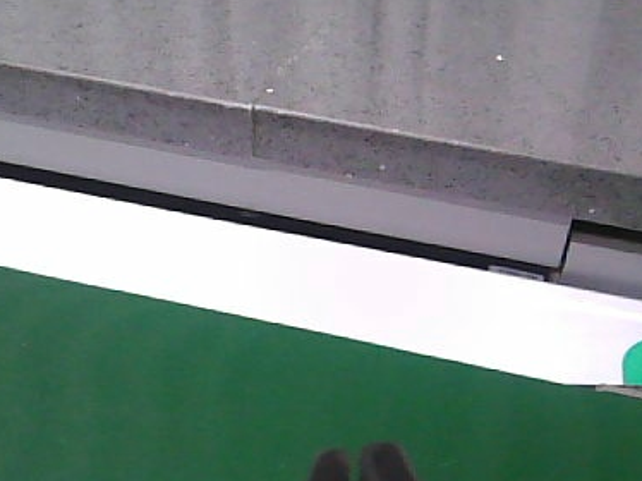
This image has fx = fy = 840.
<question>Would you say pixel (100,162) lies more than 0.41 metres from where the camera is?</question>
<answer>Yes.</answer>
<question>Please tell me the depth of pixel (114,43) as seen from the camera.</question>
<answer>Roughly 61.8 centimetres from the viewpoint.</answer>
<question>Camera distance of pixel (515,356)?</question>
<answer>Pixel (515,356) sits about 50.8 centimetres away.</answer>
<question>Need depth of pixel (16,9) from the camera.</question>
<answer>I'd say 65.5 centimetres.</answer>
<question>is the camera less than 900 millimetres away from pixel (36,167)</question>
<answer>Yes.</answer>
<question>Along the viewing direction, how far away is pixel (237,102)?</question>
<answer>Estimated at 55.6 centimetres.</answer>
